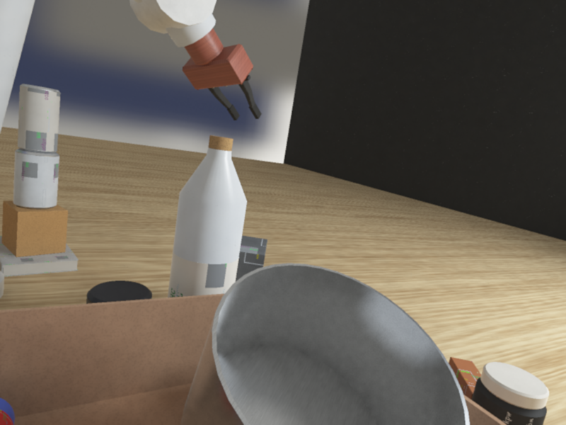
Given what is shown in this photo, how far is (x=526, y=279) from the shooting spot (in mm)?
1301

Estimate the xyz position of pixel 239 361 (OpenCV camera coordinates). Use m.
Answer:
(-0.043, 0.148, 0.391)

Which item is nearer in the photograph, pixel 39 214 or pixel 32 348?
pixel 32 348

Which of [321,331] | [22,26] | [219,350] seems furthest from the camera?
[22,26]

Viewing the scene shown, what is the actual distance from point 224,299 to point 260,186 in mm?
2275

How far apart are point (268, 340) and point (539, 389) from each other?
0.884 feet

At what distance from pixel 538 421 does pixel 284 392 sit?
24.3 cm

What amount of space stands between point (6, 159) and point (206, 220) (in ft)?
6.652

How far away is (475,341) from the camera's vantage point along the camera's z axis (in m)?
0.765

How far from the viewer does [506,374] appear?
1.317 feet

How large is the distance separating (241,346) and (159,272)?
501 millimetres

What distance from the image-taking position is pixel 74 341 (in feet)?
1.351

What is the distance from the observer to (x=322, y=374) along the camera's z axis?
16.30 inches

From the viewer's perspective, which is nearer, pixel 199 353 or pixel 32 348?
pixel 32 348

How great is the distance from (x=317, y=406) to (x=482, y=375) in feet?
0.577

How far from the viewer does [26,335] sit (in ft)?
1.269

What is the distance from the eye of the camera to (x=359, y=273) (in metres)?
1.067

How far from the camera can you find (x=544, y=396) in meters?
0.374

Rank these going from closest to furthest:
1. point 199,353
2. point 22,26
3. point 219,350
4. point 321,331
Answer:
point 219,350, point 321,331, point 199,353, point 22,26

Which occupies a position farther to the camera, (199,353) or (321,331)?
(199,353)

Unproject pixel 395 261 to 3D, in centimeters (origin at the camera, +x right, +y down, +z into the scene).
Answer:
(36.3, 15.6, 126.3)

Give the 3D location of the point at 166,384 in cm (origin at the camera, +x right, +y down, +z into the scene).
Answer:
(-14.2, 20.9, 48.0)

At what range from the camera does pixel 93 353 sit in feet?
1.394
